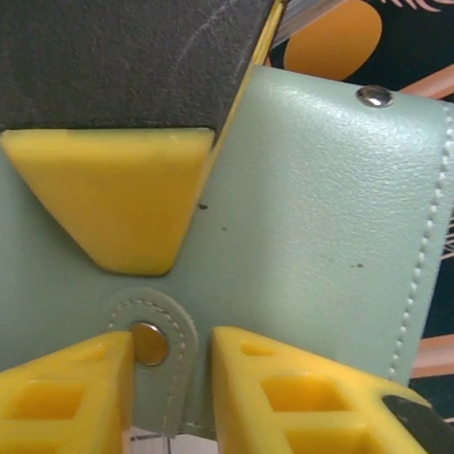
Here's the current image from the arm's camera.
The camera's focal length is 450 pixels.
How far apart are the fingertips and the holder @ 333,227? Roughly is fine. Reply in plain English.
I estimate 4 cm.
